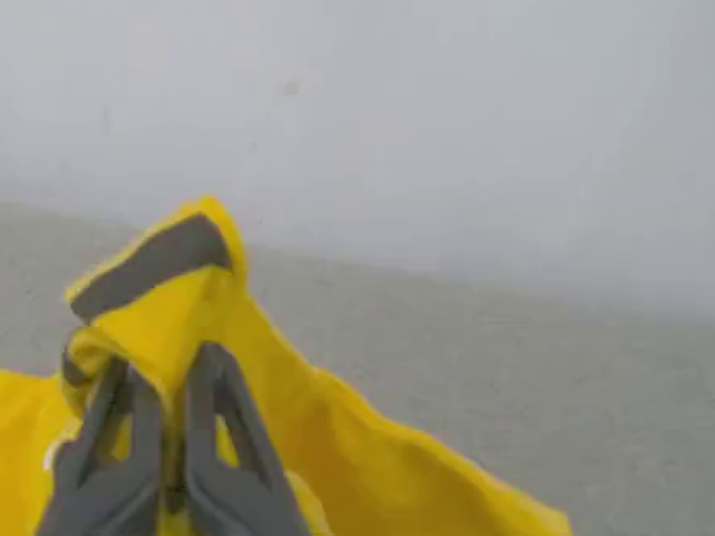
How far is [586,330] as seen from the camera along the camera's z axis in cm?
47.4

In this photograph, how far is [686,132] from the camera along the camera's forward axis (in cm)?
56.8

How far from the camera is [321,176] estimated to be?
1.908 ft

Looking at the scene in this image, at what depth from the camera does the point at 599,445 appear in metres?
0.393

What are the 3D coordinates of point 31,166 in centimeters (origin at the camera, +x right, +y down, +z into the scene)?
(-24.4, -7.7, 56.9)

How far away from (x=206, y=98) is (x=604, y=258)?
31.0cm

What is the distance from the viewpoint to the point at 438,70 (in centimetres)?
53.5

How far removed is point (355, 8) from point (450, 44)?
6.4 cm

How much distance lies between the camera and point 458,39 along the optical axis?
0.522m

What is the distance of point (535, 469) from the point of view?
0.367 m

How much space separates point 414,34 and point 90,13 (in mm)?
208

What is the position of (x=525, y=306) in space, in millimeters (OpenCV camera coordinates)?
(91, 22, 480)

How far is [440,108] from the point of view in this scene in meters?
0.551

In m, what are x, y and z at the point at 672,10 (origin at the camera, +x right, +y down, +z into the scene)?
(0.180, -0.151, 0.515)

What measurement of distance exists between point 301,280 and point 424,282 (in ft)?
0.240

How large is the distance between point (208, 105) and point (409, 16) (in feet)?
0.468

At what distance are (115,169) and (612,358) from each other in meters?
0.351

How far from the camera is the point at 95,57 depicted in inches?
20.39
